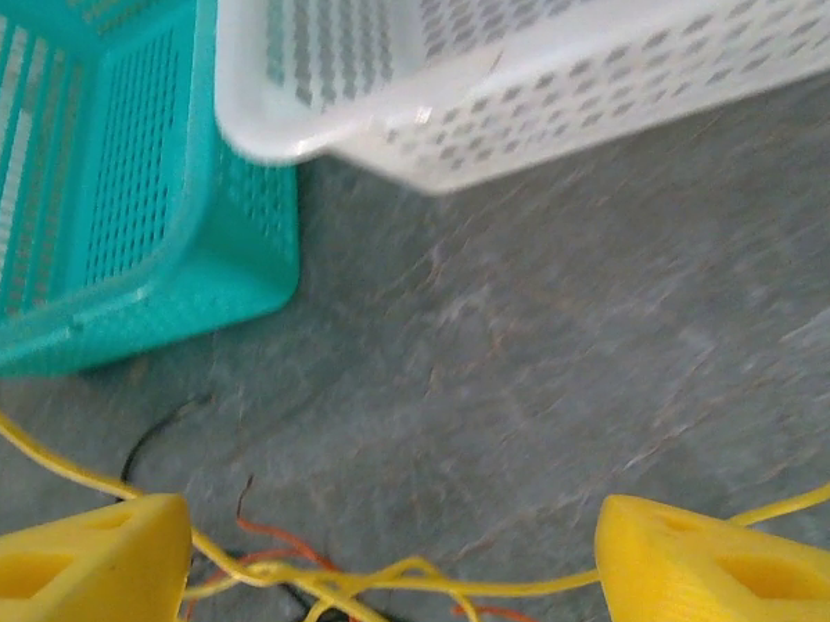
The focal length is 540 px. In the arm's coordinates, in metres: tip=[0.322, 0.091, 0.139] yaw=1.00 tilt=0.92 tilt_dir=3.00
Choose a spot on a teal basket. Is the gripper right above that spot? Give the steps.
Teal basket: pixel (111, 234)
Spot straight below the gripper: (557, 518)
Offset right in the image ≈ -0.279 m
Offset up in the image ≈ 0.182 m
Image right, in the arm's axes = (cos(yaw), sin(yaw)) = (cos(1.00), sin(1.00)) = (0.540, 0.841)
Image up, in the arm's axes = (-sin(yaw), cos(yaw)) = (-0.841, 0.540)
Move = offset right × image right + offset up × image up = -0.279 × (0.540, 0.841) + 0.182 × (-0.841, 0.540) = (-0.304, -0.136) m
Target = tip + move = (0.322, 0.091) + (-0.304, -0.136) = (0.018, -0.045) m
Distance to move = √((-0.304)² + (-0.136)²) = 0.333 m
Lined up (within 0.02 m)? 0.333 ≥ 0.02, so no
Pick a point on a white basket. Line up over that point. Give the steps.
White basket: pixel (446, 89)
Spot straight below the gripper: (557, 518)
Offset right in the image ≈ 0.006 m (as if seen from straight overhead; perspective puts the point's pixel left of the landing spot)
Offset up in the image ≈ 0.105 m
Image right, in the arm's axes = (cos(yaw), sin(yaw)) = (cos(1.00), sin(1.00)) = (0.540, 0.841)
Image up, in the arm's axes = (-sin(yaw), cos(yaw)) = (-0.841, 0.540)
Move = offset right × image right + offset up × image up = 0.006 × (0.540, 0.841) + 0.105 × (-0.841, 0.540) = (-0.085, 0.062) m
Target = tip + move = (0.322, 0.091) + (-0.085, 0.062) = (0.237, 0.153) m
Distance to move = √((-0.085)² + 0.062²) = 0.105 m
Already lined up (within 0.02 m)? 0.105 ≥ 0.02, so no
